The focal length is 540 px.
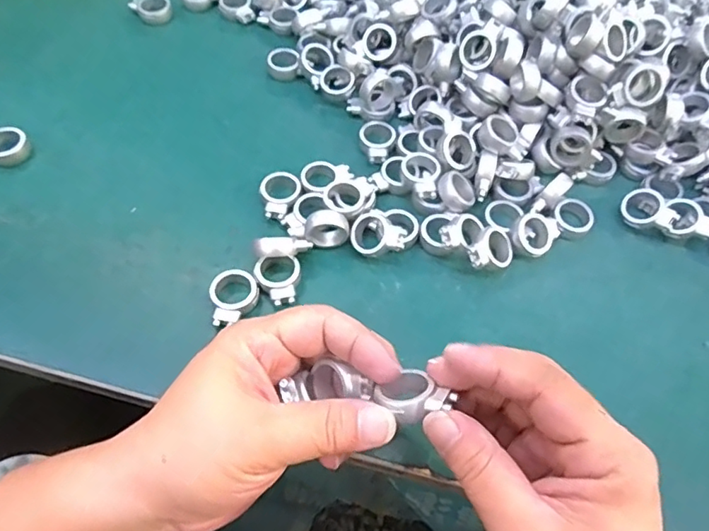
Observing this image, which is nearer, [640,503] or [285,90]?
[640,503]

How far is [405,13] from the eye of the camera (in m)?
0.384

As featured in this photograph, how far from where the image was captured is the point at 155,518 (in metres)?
0.208

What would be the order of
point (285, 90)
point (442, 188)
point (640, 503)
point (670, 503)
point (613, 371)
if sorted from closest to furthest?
point (640, 503)
point (670, 503)
point (613, 371)
point (442, 188)
point (285, 90)

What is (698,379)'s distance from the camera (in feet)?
0.956

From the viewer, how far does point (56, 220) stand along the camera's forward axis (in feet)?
1.093

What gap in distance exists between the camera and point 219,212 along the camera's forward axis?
1.129ft

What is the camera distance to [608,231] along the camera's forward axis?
1.112ft

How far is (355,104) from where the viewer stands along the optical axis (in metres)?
0.387

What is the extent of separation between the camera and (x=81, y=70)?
412 millimetres

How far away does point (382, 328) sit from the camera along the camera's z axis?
30.5 cm

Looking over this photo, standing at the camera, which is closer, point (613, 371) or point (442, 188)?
point (613, 371)

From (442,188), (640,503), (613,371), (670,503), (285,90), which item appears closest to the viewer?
(640,503)

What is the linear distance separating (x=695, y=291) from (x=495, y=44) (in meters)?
0.202

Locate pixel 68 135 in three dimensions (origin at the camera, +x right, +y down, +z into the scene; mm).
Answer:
(-192, -87, 370)

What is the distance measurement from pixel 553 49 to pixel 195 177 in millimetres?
249

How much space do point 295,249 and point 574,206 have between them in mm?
178

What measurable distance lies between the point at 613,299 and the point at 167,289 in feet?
0.862

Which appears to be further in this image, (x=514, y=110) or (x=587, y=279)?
(x=514, y=110)

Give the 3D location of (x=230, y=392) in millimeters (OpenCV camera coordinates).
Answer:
(-48, 49, 212)

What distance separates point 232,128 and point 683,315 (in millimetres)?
318

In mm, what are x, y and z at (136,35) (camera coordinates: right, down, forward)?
(-174, -184, 439)

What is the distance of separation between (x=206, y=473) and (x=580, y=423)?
13.5cm
